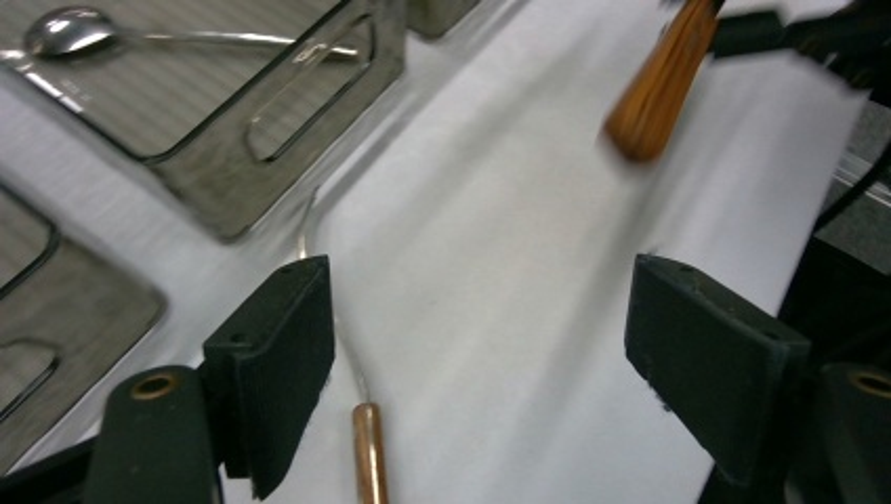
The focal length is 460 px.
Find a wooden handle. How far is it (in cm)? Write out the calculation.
Pixel: (679, 51)
Edge pixels: (643, 66), (688, 89)
Size in the image = sqrt((688 - 643)^2 + (89 - 66)^2) = 51 px
Actual size: about 1.8 cm
Distance = focal length * actual size / size in the image = 460 * 1.8 / 51 = 16.2 cm
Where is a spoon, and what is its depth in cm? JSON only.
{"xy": [76, 28], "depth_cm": 25.9}
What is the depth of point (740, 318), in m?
0.071
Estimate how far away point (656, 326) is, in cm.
9.0
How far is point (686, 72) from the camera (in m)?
0.165
